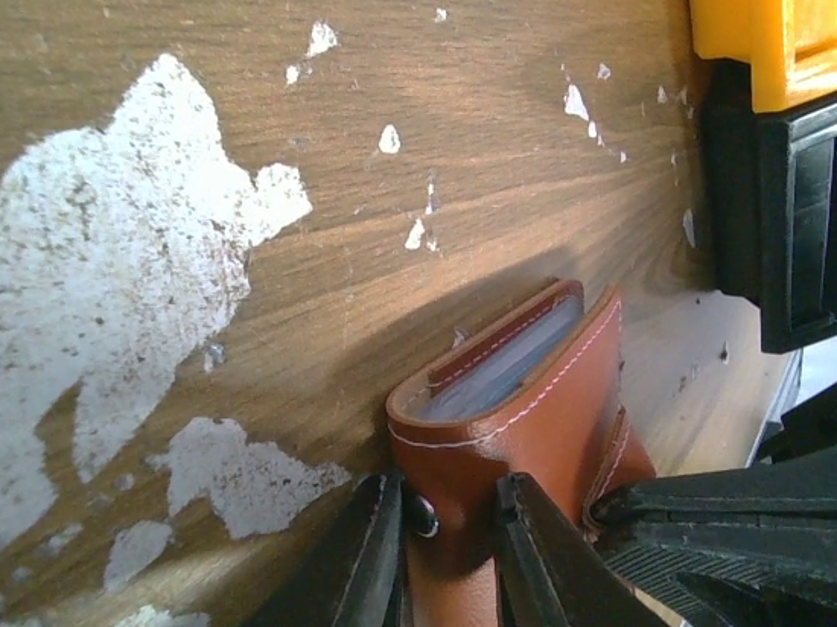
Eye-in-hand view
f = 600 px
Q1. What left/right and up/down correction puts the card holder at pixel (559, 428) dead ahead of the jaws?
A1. right by 0.8 inches and up by 0.2 inches

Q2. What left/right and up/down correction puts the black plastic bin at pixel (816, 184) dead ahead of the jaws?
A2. right by 5.2 inches and up by 0.7 inches

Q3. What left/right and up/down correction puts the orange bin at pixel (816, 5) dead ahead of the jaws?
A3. right by 4.3 inches and up by 2.9 inches

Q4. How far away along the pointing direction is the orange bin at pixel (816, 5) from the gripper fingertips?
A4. 4.7 inches

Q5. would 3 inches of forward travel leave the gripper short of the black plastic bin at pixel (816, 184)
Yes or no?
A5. yes

